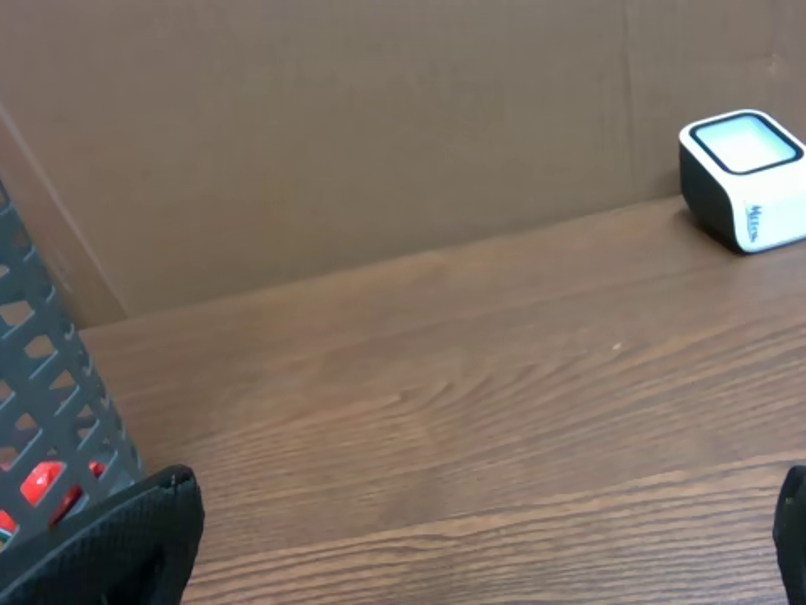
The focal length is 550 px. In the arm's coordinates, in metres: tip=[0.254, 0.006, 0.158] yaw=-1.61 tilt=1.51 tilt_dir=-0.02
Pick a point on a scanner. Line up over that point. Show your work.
Scanner: pixel (754, 180)
Where the gripper would land: below the picture
Error right in the picture ~ 0.206 m
Error up in the picture ~ 0.368 m
Picture right, in the arm's axes = (cos(yaw), sin(yaw)) = (cos(-1.61), sin(-1.61)) = (-0.039, -0.999)
Picture up, in the arm's axes = (-sin(yaw), cos(yaw)) = (0.999, -0.039)
Move = error right * picture right + error up * picture up = 0.206 * (-0.039, -0.999) + 0.368 * (0.999, -0.039) = (0.360, -0.220) m
New position = tip + move = (0.254, 0.006) + (0.360, -0.220) = (0.614, -0.214) m
Distance to move = sqrt(0.360**2 + (-0.220)**2) = 0.422 m
Already lined up (within 0.02 m)? 0.422 >= 0.02, so no
